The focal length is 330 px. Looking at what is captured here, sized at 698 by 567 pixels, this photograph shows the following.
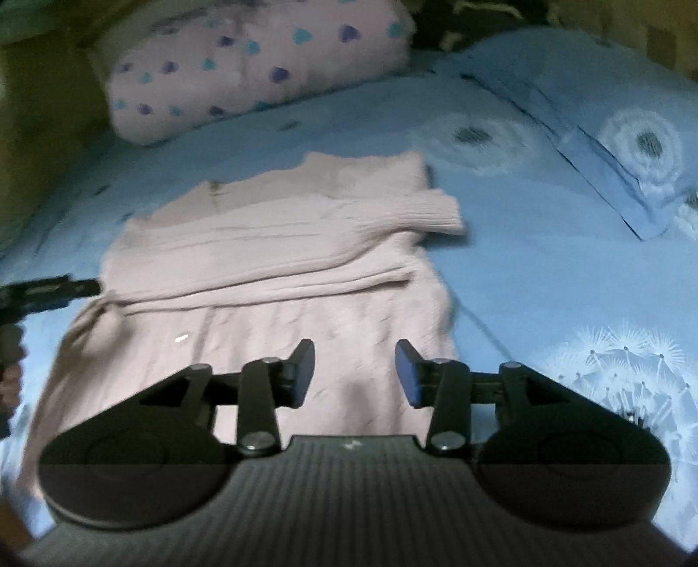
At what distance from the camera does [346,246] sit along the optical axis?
255 mm

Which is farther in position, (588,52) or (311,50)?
(311,50)

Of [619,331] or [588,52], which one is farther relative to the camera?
[588,52]

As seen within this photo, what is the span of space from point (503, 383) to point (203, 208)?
42.9 cm

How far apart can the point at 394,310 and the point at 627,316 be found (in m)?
0.180

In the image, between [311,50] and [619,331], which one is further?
[311,50]

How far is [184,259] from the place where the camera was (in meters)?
0.305

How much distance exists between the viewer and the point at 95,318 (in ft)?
1.024

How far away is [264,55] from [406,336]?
71.0cm

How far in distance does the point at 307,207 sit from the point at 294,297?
4.03 inches

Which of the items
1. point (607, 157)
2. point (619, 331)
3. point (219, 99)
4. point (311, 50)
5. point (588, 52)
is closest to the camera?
point (619, 331)

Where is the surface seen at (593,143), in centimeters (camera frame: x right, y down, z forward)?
(29.5, -16.7, 28.3)

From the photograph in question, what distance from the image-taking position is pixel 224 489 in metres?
0.043

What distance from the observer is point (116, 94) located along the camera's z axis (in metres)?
0.641

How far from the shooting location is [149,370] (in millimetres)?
243

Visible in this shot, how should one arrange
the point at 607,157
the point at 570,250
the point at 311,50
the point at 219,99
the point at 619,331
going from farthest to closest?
the point at 219,99 > the point at 311,50 > the point at 607,157 > the point at 570,250 > the point at 619,331

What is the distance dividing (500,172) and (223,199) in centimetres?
35.4

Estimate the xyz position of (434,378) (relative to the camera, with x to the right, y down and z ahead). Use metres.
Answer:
(0.027, 0.030, 0.097)

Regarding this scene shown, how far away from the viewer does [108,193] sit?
653mm

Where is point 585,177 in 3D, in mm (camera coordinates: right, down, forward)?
(264, -117, 280)

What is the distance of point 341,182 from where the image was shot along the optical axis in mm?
355

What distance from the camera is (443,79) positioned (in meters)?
0.611

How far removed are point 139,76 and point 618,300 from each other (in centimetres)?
106.7
